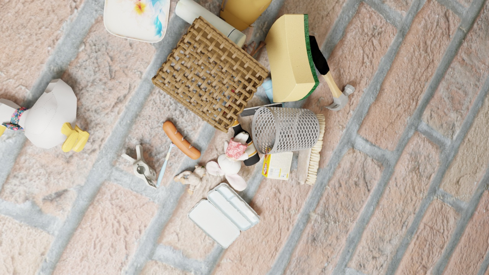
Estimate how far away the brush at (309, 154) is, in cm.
127.7
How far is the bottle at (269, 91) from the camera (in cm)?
122.6
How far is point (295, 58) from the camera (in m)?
1.079
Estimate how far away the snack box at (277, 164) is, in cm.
125.8
